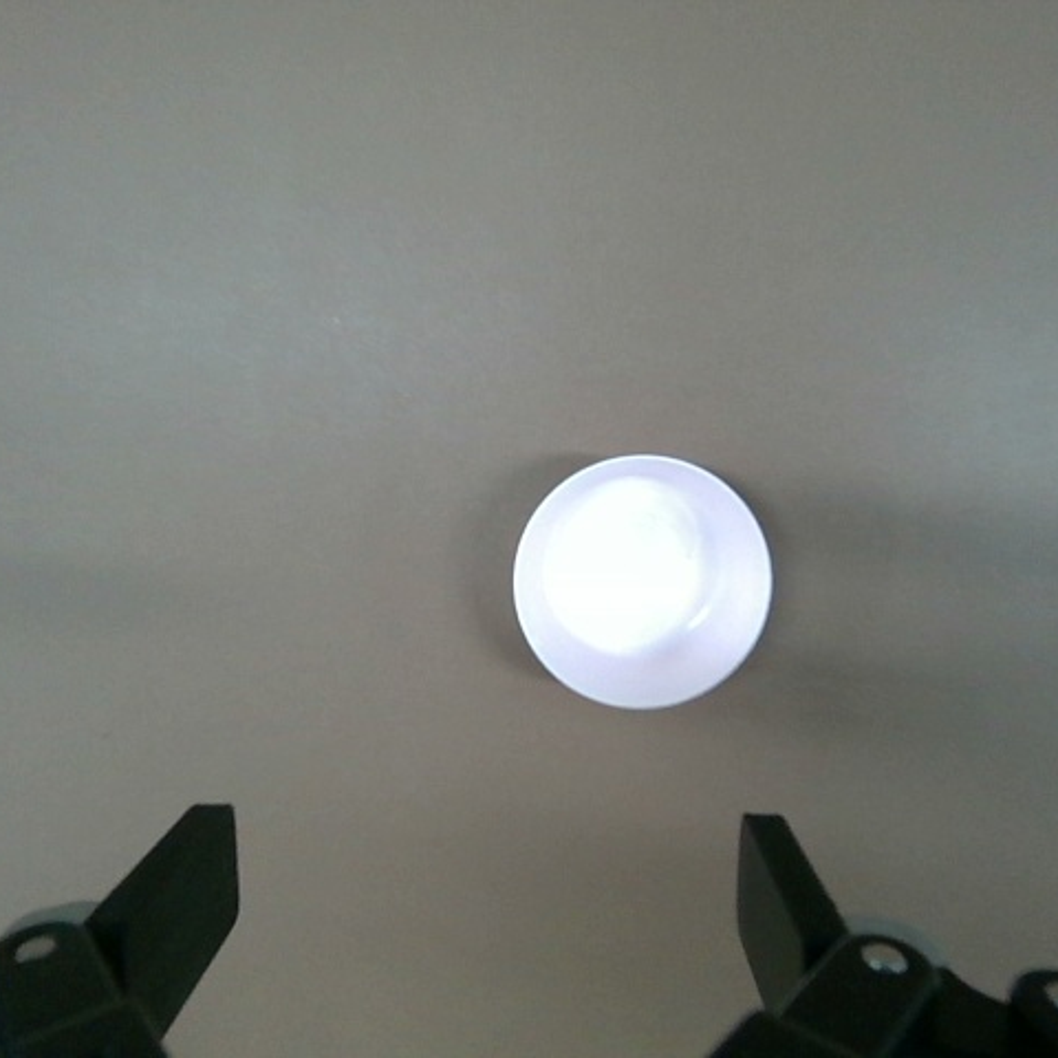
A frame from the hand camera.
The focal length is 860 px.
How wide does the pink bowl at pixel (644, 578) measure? 12.8 centimetres.
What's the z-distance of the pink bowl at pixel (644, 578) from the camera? 43.5 centimetres.
